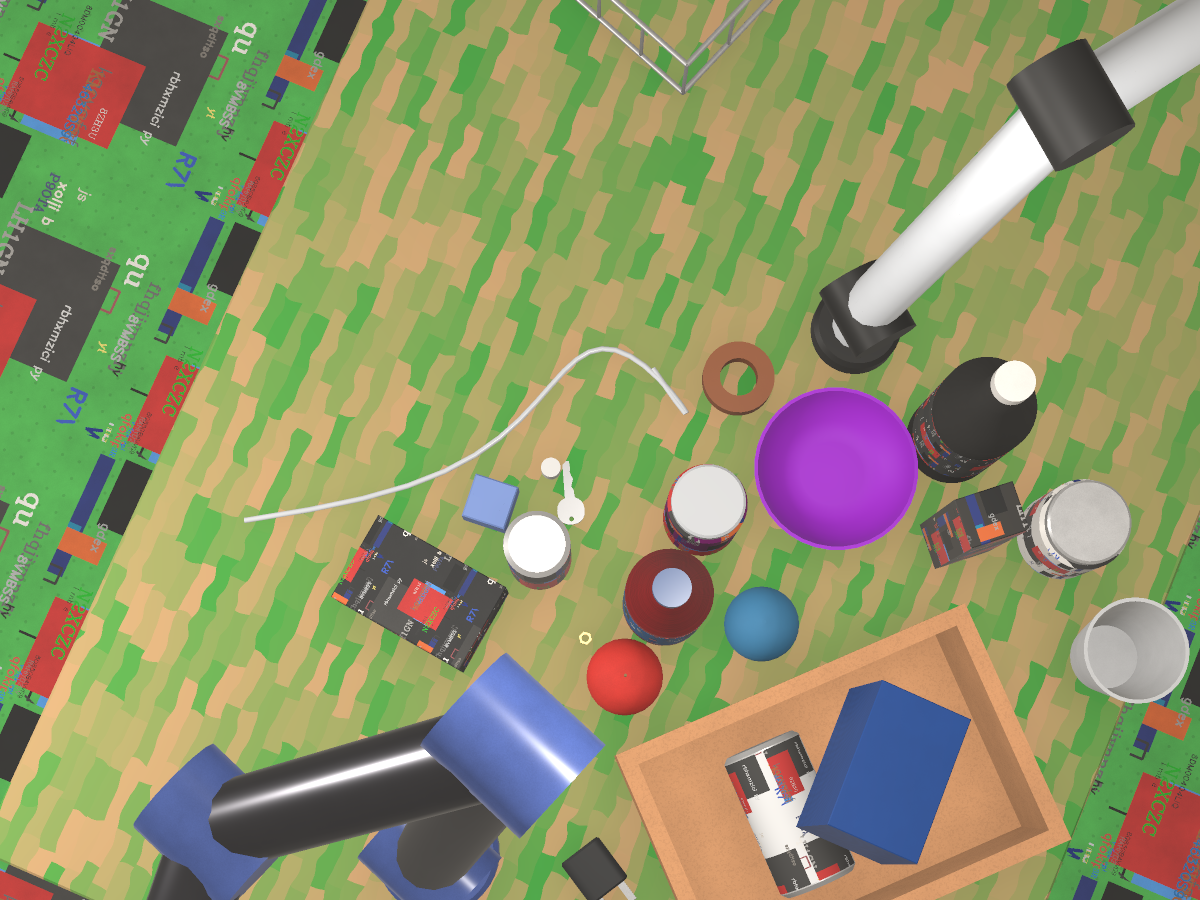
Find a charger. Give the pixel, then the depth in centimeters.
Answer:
(596, 871), 192.6 centimeters

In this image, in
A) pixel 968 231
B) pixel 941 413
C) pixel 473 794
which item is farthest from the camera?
pixel 941 413

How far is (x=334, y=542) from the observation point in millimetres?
1981

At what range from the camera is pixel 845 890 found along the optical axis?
76.49 inches

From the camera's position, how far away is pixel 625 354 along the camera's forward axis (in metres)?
2.00

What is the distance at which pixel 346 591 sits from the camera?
1.91m

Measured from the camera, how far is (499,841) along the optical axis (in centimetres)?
194.9

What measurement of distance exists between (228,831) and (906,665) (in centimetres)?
66.7

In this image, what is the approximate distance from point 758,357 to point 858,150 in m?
0.21

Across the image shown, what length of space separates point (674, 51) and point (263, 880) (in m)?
0.77

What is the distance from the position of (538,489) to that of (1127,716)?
970 millimetres

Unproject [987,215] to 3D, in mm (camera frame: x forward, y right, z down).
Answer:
(1603, 264, -160)

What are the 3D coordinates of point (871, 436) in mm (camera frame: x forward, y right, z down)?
(1986, 229, -11)

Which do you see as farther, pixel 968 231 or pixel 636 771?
pixel 636 771

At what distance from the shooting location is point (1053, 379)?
78.90 inches

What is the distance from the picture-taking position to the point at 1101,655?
196.9 centimetres

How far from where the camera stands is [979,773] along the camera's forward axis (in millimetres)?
1956

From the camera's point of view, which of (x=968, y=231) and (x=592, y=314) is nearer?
(x=968, y=231)

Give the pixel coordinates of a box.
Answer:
(420,593)
